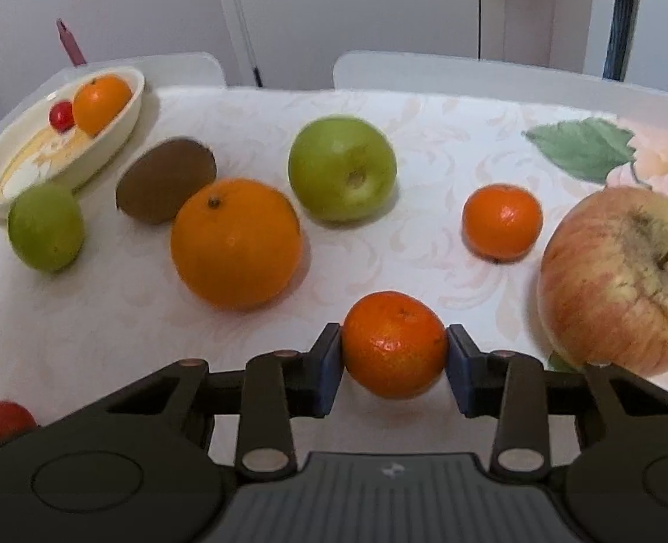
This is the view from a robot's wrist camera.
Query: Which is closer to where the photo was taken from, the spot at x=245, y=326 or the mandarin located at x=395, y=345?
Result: the mandarin located at x=395, y=345
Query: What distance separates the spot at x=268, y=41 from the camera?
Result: The camera is 1263 mm from the spot at x=268, y=41.
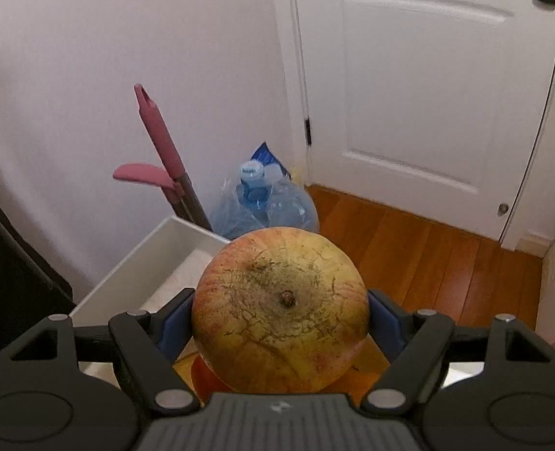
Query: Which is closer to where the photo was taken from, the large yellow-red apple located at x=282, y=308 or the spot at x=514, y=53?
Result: the large yellow-red apple located at x=282, y=308
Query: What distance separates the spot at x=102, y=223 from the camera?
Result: The camera is 721 mm from the spot at x=102, y=223.
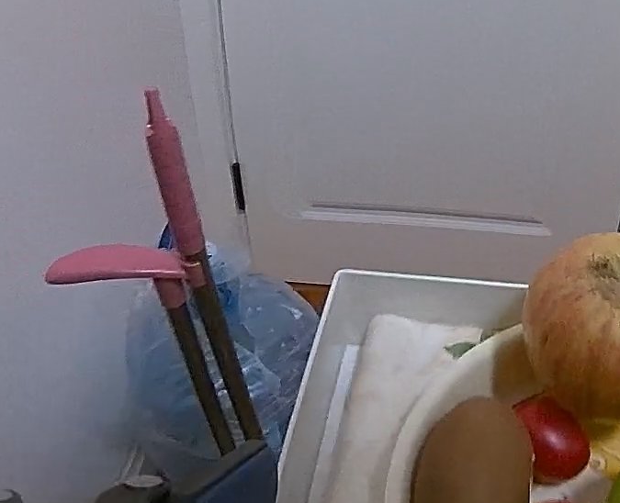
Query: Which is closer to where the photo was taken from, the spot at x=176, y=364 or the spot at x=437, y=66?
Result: the spot at x=176, y=364
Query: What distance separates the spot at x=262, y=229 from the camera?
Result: The camera is 1431 mm from the spot at x=262, y=229.
